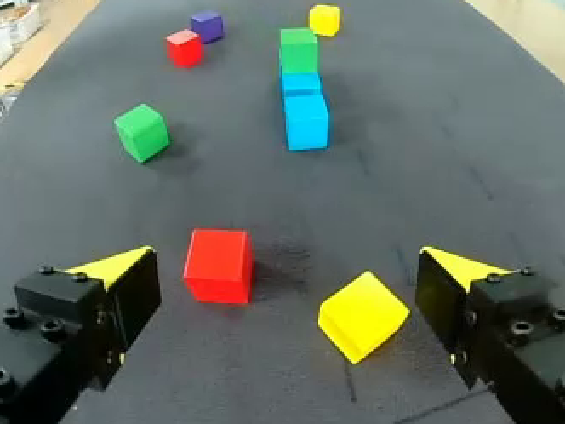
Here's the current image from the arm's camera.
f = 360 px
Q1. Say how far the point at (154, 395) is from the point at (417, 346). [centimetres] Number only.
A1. 13.8

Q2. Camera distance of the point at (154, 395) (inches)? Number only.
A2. 6.4

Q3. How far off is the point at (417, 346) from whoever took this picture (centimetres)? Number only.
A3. 17.4

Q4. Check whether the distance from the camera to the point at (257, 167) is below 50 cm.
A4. Yes

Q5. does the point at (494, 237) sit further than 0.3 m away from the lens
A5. No

